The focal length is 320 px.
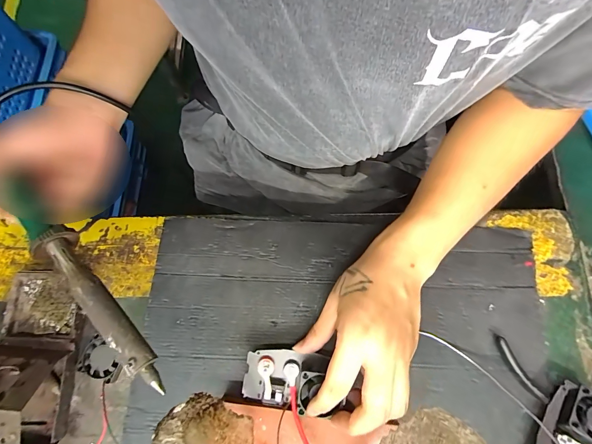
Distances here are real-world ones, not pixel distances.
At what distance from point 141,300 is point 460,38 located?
0.361 metres

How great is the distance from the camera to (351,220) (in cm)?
37.3

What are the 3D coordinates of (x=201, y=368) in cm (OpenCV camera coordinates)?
(-9.7, 15.0, 33.2)

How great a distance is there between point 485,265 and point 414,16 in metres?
0.283

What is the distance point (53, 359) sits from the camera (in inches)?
11.64

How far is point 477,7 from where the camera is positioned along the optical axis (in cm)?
15.9

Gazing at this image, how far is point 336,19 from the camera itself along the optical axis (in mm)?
187

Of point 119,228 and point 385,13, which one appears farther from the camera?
point 119,228

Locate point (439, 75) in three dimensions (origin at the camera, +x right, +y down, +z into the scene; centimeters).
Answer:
(9.1, -9.3, 20.6)

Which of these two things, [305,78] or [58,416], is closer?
[305,78]

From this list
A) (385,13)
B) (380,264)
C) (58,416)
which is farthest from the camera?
(58,416)

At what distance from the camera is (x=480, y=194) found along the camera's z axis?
291mm

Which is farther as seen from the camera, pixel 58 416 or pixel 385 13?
pixel 58 416

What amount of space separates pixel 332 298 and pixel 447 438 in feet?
0.428

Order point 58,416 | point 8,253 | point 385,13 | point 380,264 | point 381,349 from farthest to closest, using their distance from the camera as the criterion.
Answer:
point 8,253 → point 58,416 → point 380,264 → point 381,349 → point 385,13

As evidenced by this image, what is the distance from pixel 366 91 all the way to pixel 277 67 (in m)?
0.070

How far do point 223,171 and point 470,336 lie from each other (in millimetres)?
362

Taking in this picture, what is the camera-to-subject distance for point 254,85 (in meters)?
0.268

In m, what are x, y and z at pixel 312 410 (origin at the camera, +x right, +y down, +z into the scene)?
(0.014, 0.163, 0.280)

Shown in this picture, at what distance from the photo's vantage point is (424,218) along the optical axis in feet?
0.943

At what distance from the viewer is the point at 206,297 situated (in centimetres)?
34.8

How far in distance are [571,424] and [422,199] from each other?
0.753ft

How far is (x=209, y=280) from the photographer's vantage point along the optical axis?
35.3 centimetres
